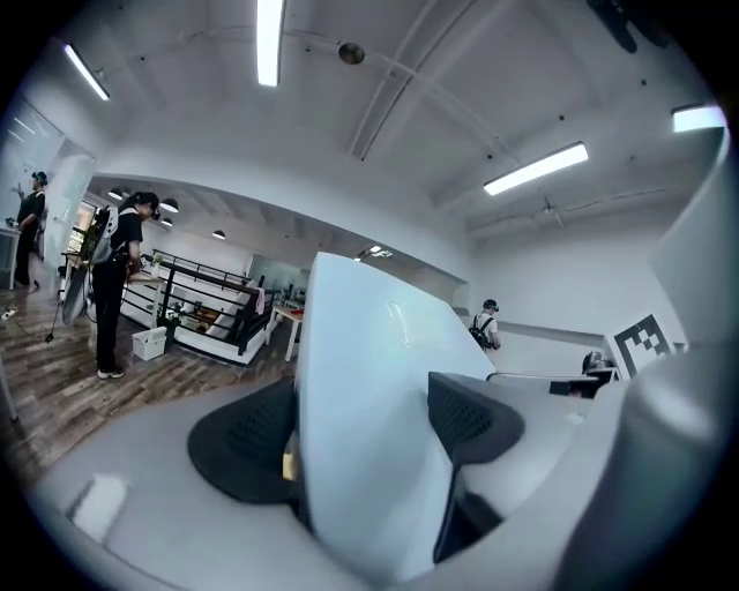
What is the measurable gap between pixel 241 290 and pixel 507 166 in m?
4.07

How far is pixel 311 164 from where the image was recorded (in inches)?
87.44

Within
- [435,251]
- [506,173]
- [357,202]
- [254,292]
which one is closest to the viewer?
[506,173]

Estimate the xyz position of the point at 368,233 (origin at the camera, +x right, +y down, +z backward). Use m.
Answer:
(0.035, -0.902, -2.564)

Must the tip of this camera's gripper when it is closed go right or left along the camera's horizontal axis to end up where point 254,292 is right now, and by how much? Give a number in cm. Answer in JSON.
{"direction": "left", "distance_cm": 150.5}

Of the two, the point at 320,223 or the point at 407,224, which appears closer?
the point at 320,223

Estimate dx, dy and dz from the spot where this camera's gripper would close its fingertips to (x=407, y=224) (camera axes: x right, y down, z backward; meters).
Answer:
(0.682, -1.224, -2.706)

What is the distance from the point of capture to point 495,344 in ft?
6.96

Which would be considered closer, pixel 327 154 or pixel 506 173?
pixel 506 173

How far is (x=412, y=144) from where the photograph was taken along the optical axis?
2061 millimetres

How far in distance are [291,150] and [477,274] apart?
4.12 m

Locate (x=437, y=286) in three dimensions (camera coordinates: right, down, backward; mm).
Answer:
(1959, -167, -4633)

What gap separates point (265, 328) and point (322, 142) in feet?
12.51

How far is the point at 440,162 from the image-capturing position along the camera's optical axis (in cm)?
220.7

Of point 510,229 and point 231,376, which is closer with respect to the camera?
point 231,376

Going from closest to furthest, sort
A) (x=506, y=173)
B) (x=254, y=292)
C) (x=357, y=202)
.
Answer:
(x=506, y=173), (x=254, y=292), (x=357, y=202)

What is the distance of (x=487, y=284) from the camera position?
10.033 feet

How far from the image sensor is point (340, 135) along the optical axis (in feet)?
7.28

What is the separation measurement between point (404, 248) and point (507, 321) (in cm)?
223.2

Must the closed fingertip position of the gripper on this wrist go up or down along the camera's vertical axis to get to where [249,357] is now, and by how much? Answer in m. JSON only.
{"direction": "down", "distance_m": 0.861}

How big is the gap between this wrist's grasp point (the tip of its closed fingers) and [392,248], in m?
2.76

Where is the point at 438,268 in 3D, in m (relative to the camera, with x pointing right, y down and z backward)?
(1.324, -0.454, -3.065)

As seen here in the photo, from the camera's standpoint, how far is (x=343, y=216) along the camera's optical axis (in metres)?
2.42

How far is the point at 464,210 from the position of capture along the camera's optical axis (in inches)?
119.85

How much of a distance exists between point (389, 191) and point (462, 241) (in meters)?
1.85

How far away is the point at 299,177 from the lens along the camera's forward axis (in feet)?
7.12

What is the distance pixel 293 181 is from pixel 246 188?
675 mm
